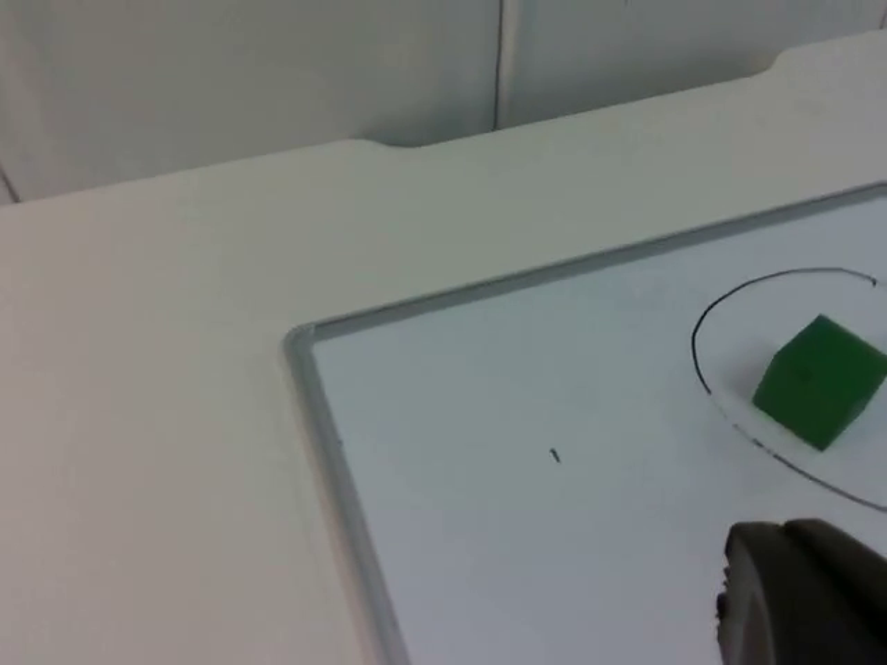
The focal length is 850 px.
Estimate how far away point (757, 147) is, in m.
0.70
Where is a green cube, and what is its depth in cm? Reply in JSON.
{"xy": [818, 381], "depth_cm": 48.9}
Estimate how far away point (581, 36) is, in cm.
73.9
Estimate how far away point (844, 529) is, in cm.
47.8
